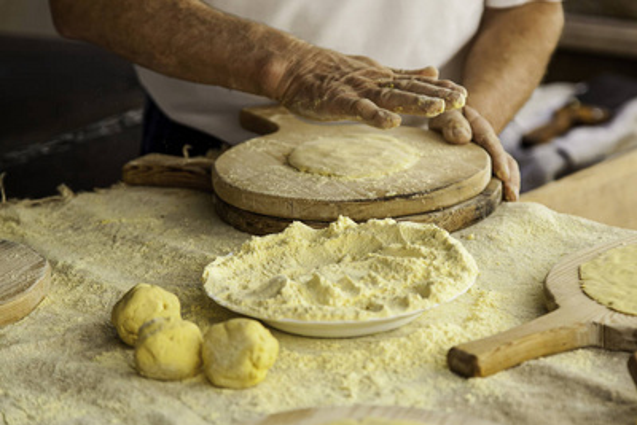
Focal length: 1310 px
<question>I'm curious how wide the dough ball at (x=238, y=354) is. Round it.</question>
<answer>6 cm</answer>
<question>Give me the longest visible dimension of the wooden peel at (x=317, y=196). Round it.</question>
<answer>39 cm</answer>
<question>Estimate the physical length of the dough disc on board at (x=354, y=156) from the picture. Round it.</question>
<answer>14 cm</answer>
<question>Identify whichever of the wooden peel at (x=317, y=196) and the dough ball at (x=238, y=354) lies farther from the camera.</question>
<answer>the wooden peel</answer>
<question>camera to the wooden board at (x=433, y=217) distance pls
Round it.</question>
<answer>133 cm</answer>
